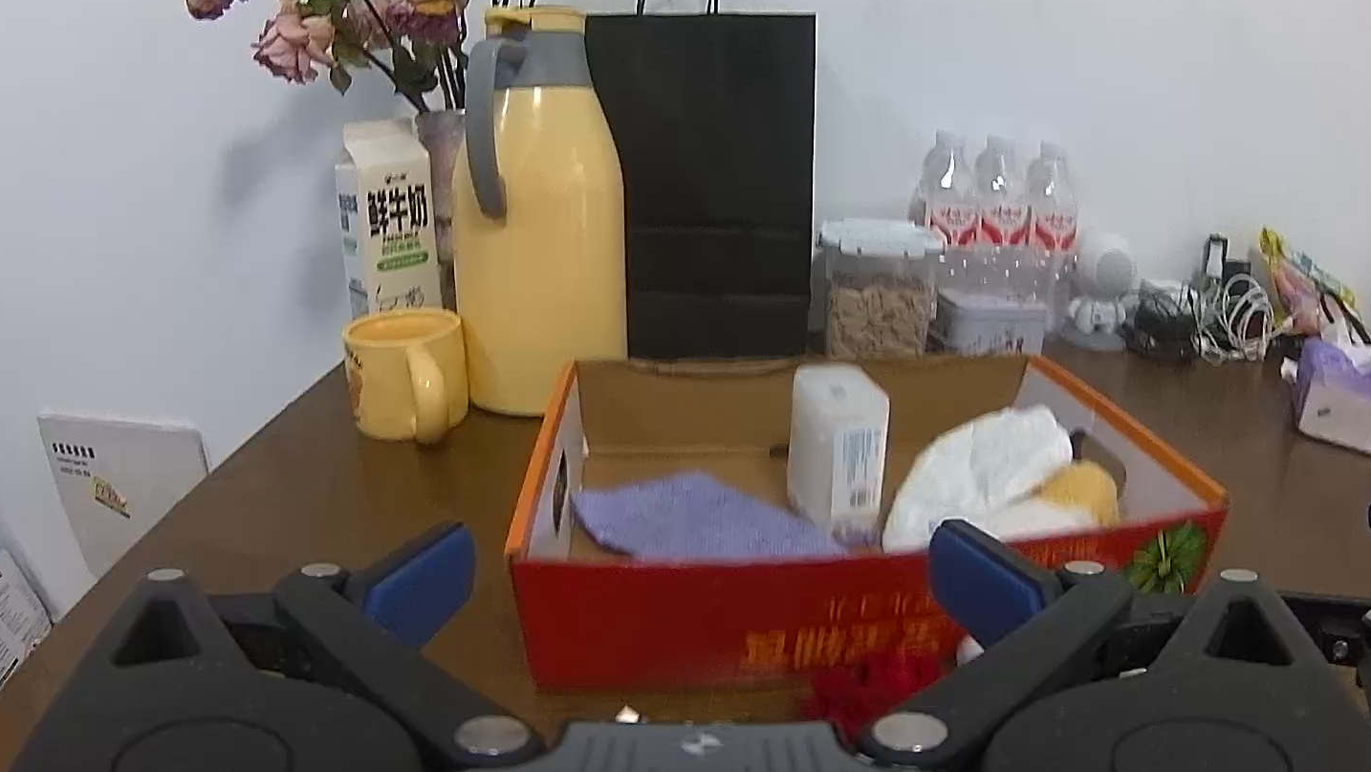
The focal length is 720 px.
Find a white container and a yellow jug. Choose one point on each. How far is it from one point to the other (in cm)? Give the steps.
White container: at (971, 321), depth ~ 67.0 cm
Yellow jug: at (535, 175), depth ~ 50.5 cm
Difference in the image plane ~ 39.9 cm
Depth difference = 67.0 - 50.5 = 16.5 cm
Distance = sqrt(difference in the image plane**2 + depth difference**2) = sqrt(39.9**2 + 16.5**2) = 43.2 cm
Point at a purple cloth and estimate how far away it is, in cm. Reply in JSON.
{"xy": [689, 516], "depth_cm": 39.9}
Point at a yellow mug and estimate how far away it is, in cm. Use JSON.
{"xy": [408, 386], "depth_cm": 48.6}
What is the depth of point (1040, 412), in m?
0.367
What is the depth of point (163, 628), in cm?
7.2
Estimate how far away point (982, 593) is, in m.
0.117
